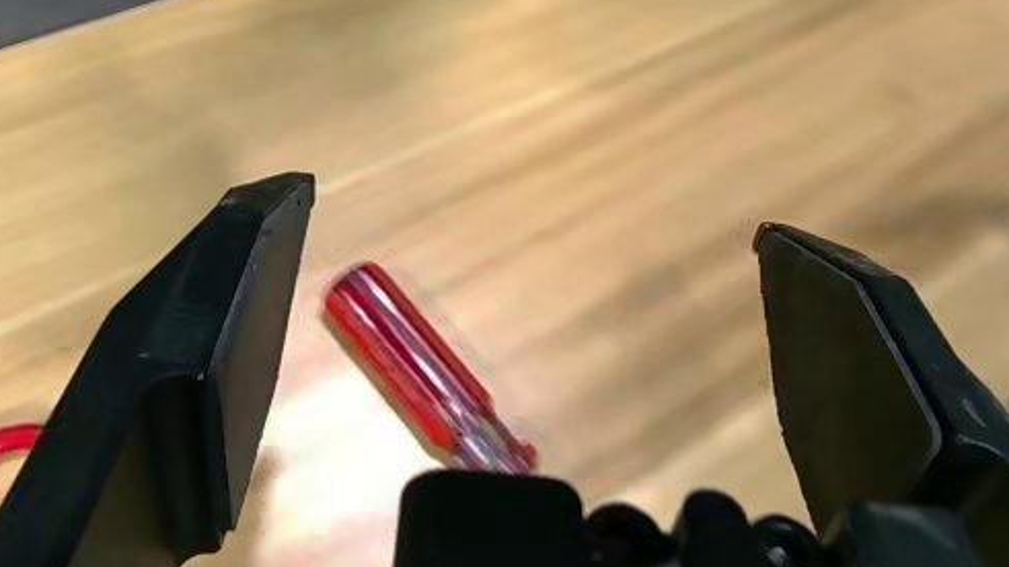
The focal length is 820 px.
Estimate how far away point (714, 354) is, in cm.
28.3
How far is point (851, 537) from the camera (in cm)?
6.6
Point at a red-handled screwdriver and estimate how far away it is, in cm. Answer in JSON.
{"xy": [434, 389], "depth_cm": 25.1}
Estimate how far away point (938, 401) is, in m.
0.08
